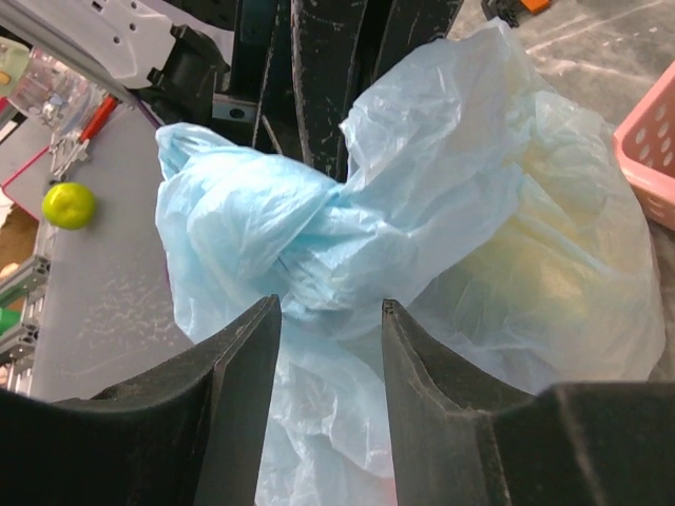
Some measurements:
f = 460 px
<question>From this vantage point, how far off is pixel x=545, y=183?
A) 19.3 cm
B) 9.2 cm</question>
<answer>A) 19.3 cm</answer>
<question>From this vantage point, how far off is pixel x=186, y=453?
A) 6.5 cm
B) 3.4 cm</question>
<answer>A) 6.5 cm</answer>
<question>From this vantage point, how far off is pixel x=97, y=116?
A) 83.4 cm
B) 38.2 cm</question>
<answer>A) 83.4 cm</answer>
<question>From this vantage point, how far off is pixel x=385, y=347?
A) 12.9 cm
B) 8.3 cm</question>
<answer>A) 12.9 cm</answer>
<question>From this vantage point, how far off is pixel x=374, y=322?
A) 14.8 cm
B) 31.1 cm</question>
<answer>A) 14.8 cm</answer>
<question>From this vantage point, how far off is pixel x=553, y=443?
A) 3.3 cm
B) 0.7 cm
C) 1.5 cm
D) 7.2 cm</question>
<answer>A) 3.3 cm</answer>
